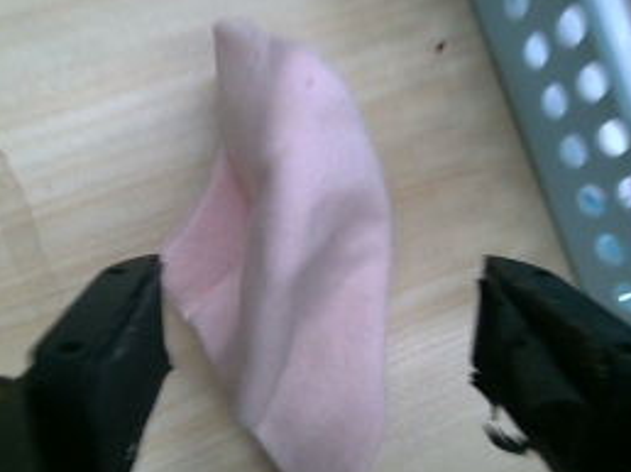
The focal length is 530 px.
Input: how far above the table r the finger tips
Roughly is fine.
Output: I'd estimate 2 in.
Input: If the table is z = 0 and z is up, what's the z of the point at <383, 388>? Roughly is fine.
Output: Its height is 0 in.
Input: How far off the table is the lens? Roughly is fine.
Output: The camera is at 6 in.
